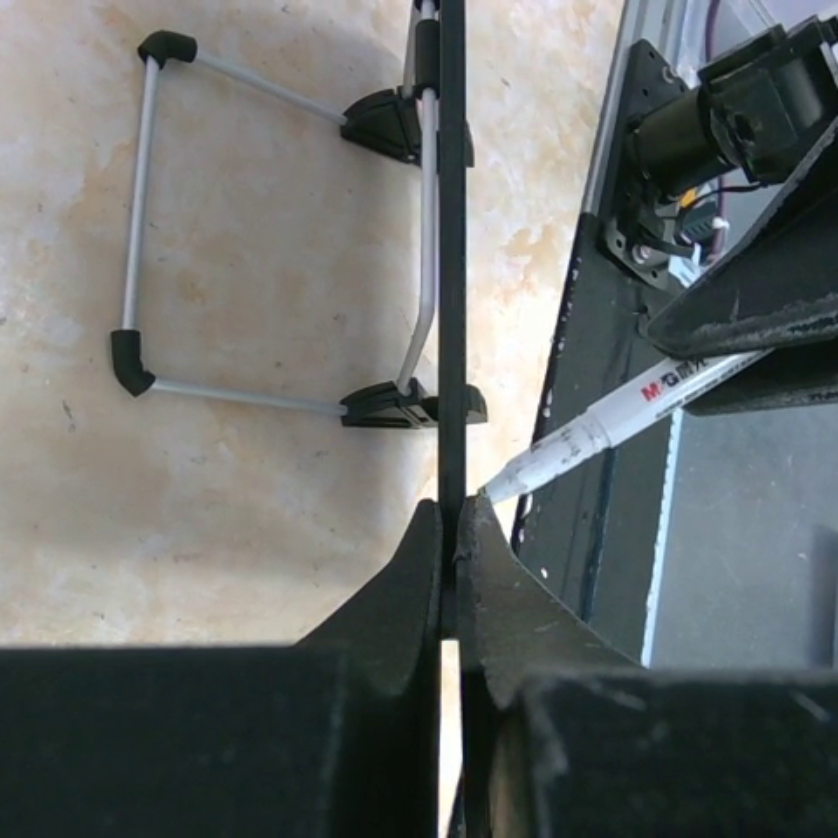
What's the depth of the white marker located at x=673, y=383 in this frame in cm? Leave out the unit.
=> 15.5
Hey, is the hand aimed at the white marker located at x=673, y=383 to within about 2.1 cm? Write 1 for yes and 0 for no.
=> 0
